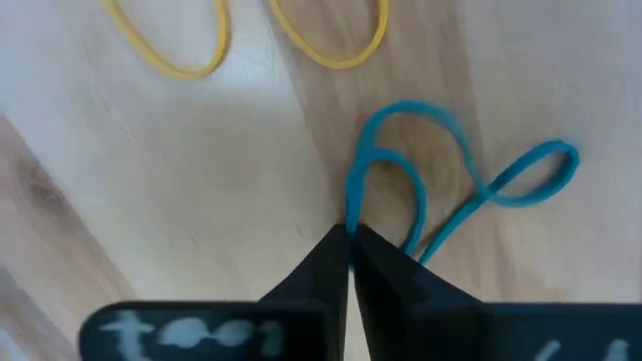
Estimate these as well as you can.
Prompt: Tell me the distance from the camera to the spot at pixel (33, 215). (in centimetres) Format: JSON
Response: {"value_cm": 11.4}

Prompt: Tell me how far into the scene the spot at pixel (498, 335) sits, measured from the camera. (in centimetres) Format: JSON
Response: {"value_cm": 3.6}

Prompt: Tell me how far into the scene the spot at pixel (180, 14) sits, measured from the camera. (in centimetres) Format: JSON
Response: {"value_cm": 8.3}

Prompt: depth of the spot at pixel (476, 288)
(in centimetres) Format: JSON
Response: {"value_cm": 11.6}

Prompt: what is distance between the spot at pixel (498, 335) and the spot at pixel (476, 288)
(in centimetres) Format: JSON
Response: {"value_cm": 9.0}

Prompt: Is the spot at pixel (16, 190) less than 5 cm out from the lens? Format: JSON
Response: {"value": false}

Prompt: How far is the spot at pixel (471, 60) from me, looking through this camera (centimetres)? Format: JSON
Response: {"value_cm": 8.3}

